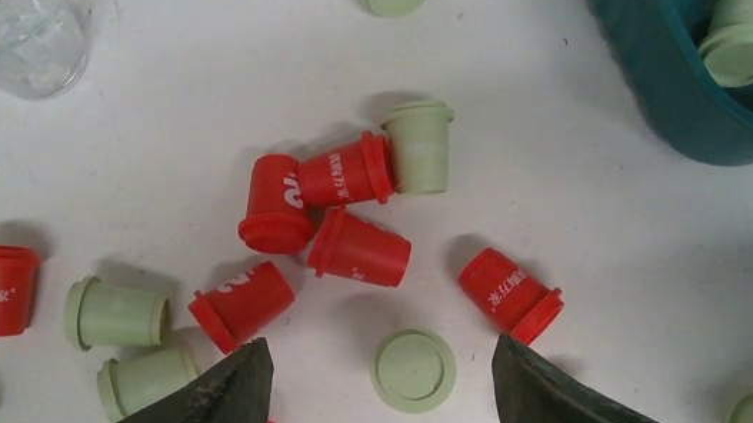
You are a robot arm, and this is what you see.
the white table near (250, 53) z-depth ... 0.307m
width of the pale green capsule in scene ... 0.035m
